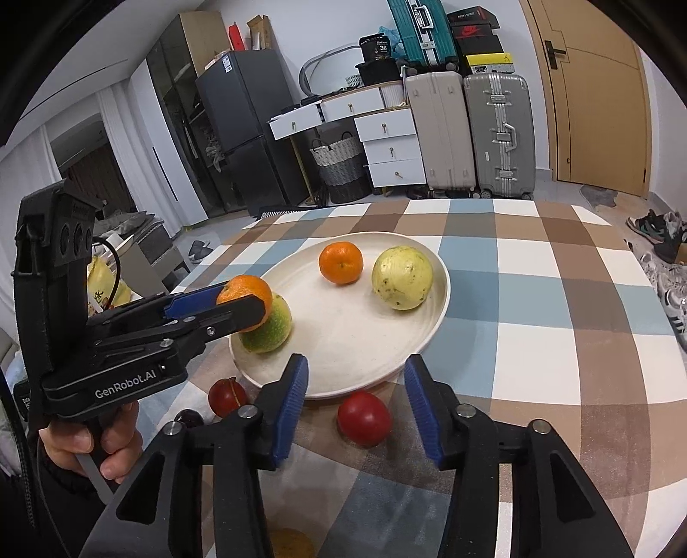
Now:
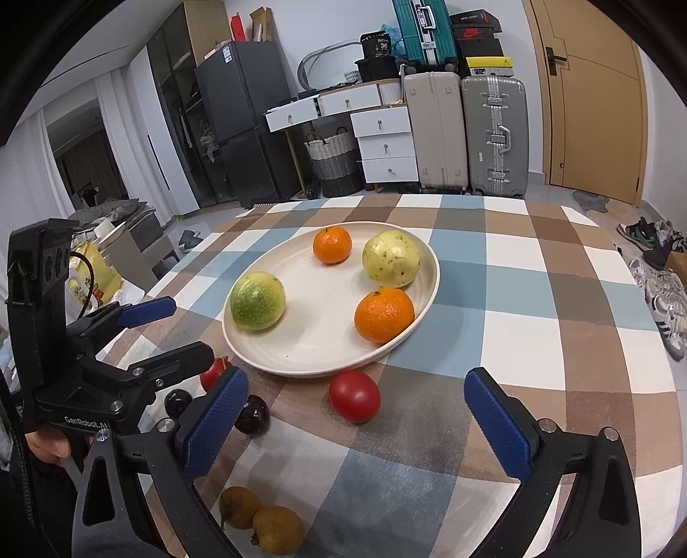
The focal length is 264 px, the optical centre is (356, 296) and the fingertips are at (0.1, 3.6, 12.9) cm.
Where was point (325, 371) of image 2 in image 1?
[334, 394]
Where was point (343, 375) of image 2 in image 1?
[352, 397]
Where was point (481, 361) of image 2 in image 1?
[494, 377]
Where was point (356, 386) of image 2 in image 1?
[365, 407]
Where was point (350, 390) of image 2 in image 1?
[359, 412]
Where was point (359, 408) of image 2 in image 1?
[368, 431]
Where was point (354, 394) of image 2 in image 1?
[363, 416]
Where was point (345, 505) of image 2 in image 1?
[354, 528]
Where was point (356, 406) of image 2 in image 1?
[365, 428]
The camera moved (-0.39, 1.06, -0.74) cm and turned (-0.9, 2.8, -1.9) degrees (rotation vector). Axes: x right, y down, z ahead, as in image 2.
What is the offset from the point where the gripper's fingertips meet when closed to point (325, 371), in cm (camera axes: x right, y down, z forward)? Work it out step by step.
Match in image 1: (334, 394)
Lens distortion: too large to triangulate
Estimated depth ≈ 17.2 cm
Right of the camera ≈ -2.1 cm
Down from the camera ≈ 5.1 cm
From the fingertips = (right, down, depth) - fingertips = (-2.1, 5.1, 17.2) - (0.1, 3.6, 12.9) = (-2.2, 1.5, 4.3) cm
Between the fingers? no
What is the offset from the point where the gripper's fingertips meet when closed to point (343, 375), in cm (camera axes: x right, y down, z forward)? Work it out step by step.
Match in image 1: (352, 397)
Lens distortion: too large to triangulate
Estimated depth ≈ 16.2 cm
Right of the camera ≈ -0.8 cm
Down from the camera ≈ 5.0 cm
From the fingertips = (right, down, depth) - fingertips = (-0.8, 5.0, 16.2) - (0.1, 3.6, 12.9) = (-0.9, 1.4, 3.3) cm
Between the fingers? no
